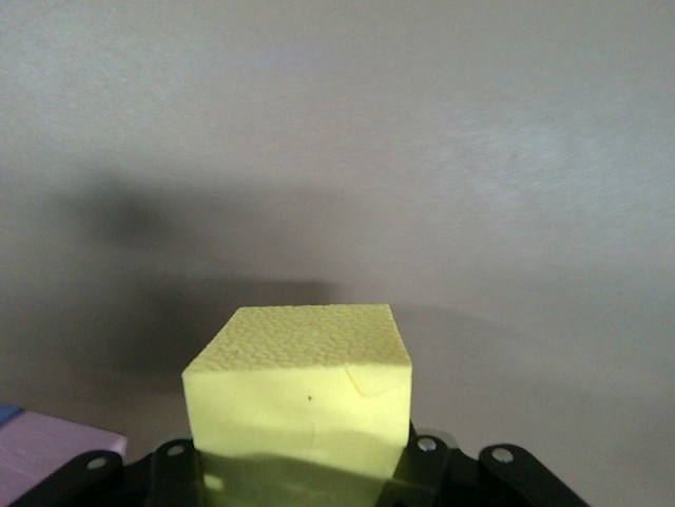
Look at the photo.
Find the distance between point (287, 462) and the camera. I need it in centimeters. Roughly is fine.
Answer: 11 cm
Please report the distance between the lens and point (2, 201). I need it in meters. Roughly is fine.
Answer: 0.21 m
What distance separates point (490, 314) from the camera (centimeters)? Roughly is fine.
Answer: 21 cm
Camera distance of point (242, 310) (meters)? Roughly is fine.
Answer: 0.16 m
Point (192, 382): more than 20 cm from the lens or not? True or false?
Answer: False
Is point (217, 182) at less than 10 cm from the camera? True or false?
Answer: False
